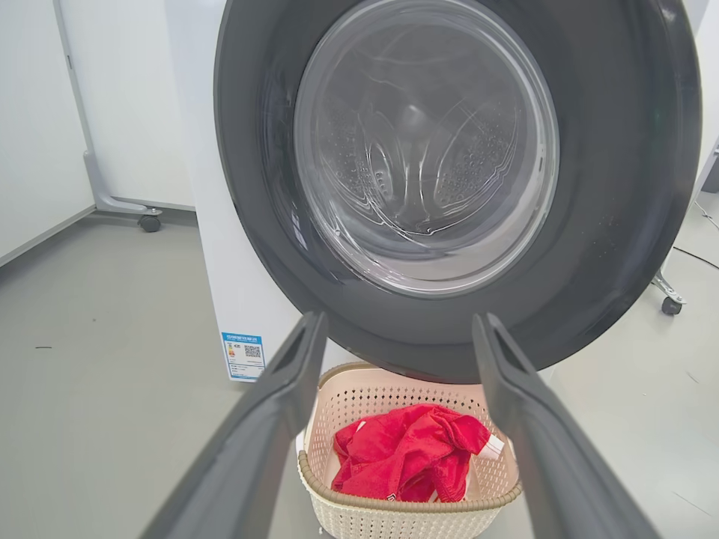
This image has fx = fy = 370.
Question: Tell me how far into the scene the red clothes at pixel (406, 453) sits, measured from the camera. Report lengths in inches.
Answer: 17.2

Question: Tell me if the surface at (156, 267) is nearer to the camera than 15 inches.
Answer: nope

Question: How far does the camera sit from the surface at (234, 120) in inches?
Answer: 13.7

Question: In terms of distance to the camera, which is greater: the surface at (126, 334) or the surface at (120, 163)?
Answer: surface at (120, 163)

Question: Determine the distance from the surface at (126, 334) to the red clothes at pixel (406, 453). Report lengths in inches.
Answer: 22.5

Question: Looking at this photo, what's the depth of the surface at (114, 105) in inches?
Answer: 36.6

Question: Length of the straight line joining the surface at (120, 163) and the surface at (156, 267) in inches?
Answer: 12.7

Question: Would you say the surface at (111, 57) lies more than 50 inches from where the camera is?
Answer: nope

